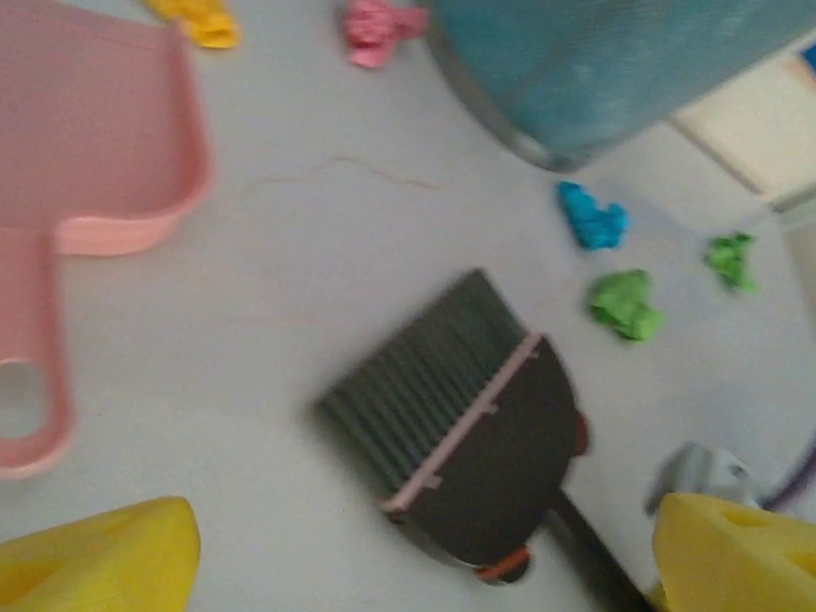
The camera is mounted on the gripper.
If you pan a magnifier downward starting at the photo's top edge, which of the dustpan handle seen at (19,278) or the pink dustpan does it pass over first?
the pink dustpan
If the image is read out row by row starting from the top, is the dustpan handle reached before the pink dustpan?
no
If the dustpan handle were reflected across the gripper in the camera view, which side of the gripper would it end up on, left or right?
right
